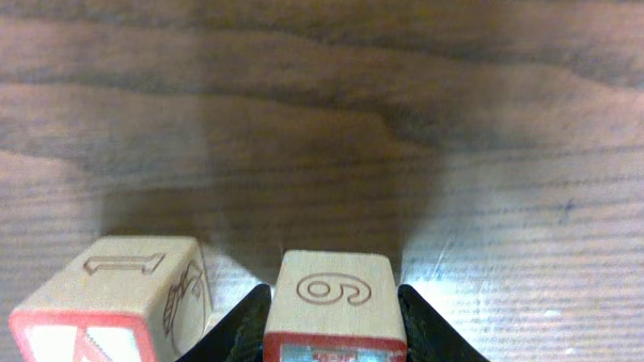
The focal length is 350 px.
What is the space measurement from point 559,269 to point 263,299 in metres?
0.083

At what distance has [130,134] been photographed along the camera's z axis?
0.087 meters

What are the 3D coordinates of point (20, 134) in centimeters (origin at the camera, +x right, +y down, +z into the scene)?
(-7.6, -1.2, 8.9)

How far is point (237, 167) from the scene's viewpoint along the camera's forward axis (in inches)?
3.52

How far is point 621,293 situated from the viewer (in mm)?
99

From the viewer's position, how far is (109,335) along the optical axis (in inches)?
2.86

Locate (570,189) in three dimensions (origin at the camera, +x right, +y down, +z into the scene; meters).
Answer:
(0.064, 0.002, 0.088)

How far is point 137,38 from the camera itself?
3.11 inches

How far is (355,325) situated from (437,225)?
0.121 feet

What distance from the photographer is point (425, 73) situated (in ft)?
0.259

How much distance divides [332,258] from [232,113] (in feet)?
0.150

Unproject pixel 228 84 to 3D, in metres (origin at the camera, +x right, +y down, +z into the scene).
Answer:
(-0.022, -0.023, 0.082)

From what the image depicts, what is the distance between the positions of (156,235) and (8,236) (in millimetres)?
43

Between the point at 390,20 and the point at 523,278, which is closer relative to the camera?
the point at 390,20

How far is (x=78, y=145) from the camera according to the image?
0.089 metres

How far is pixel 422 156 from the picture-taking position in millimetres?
86

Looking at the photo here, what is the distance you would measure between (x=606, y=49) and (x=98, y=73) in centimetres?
11.6

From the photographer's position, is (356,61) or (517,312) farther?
(517,312)

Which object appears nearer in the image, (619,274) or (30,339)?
(30,339)

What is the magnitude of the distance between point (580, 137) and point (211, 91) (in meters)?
0.090

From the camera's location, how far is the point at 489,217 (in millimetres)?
91
